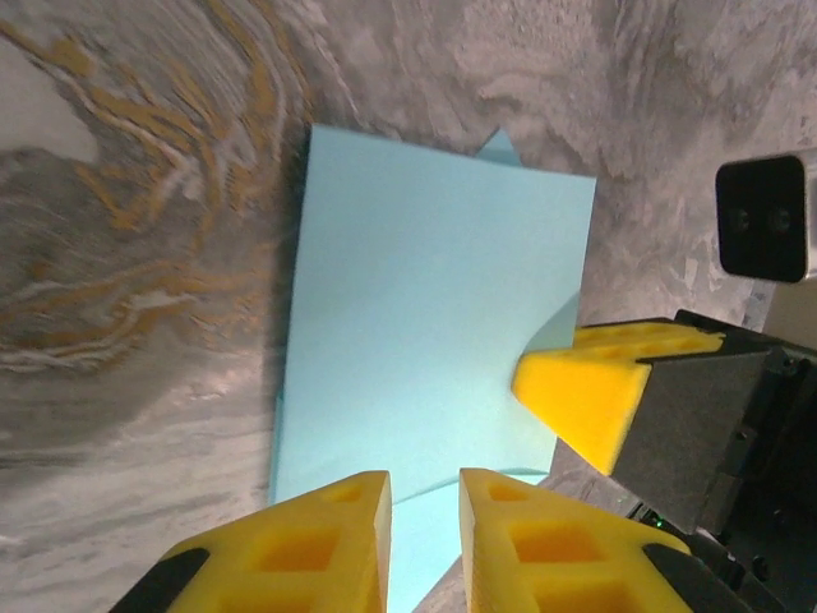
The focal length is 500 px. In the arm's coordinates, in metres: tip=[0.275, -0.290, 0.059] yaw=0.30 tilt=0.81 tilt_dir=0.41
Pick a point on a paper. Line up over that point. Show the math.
Paper: pixel (438, 258)
Spot straight below the gripper: (293, 408)
Gap right in the picture ≈ 0.045 m
Gap up in the picture ≈ 0.030 m
Picture right, in the arm's axes = (cos(yaw), sin(yaw)) = (cos(0.30), sin(0.30)) = (0.955, 0.296)
Picture up, in the arm's axes = (-sin(yaw), cos(yaw)) = (-0.296, 0.955)
Move = gap right × picture right + gap up × picture up = 0.045 × (0.955, 0.296) + 0.030 × (-0.296, 0.955) = (0.034, 0.042) m
Target = tip + move = (0.275, -0.290) + (0.034, 0.042) = (0.309, -0.248) m
Length of the move = √(0.034² + 0.042²) = 0.054 m
Already lined up (within 0.02 m)? 0.054 ≥ 0.02, so no
